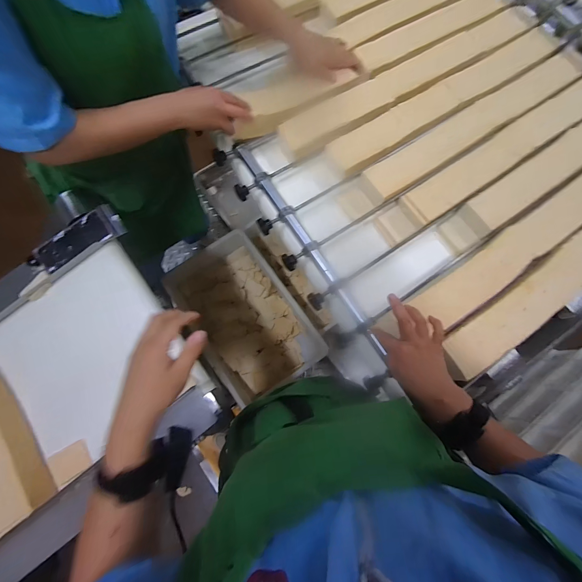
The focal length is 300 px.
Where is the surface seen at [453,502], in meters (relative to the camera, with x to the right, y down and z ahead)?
(0.121, 0.158, 0.220)

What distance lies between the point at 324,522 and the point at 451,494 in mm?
100

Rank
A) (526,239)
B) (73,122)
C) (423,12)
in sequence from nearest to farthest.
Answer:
1. (73,122)
2. (526,239)
3. (423,12)

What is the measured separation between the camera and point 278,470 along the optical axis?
0.28m

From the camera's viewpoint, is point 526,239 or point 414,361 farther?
point 526,239

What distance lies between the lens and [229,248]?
4.389 feet

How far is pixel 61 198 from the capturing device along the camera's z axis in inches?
26.92

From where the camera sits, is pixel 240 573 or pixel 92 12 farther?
pixel 92 12

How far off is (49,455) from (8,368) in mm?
196

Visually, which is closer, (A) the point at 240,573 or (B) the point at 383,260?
(A) the point at 240,573

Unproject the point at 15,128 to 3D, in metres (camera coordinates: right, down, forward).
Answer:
(-0.391, -0.231, 0.420)

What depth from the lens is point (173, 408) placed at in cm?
53.2

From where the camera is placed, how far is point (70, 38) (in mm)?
420

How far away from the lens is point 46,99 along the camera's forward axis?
437 millimetres

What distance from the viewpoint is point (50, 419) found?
2.008ft

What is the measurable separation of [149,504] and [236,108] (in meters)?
0.65

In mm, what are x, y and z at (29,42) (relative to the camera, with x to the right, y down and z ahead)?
(-350, -332, 395)

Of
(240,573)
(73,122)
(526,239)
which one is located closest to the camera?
(240,573)

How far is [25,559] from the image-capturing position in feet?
1.98

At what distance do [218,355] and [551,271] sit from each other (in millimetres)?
1059

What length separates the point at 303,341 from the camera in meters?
1.29

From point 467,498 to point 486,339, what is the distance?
0.37 m

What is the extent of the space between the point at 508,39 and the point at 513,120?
0.26 m
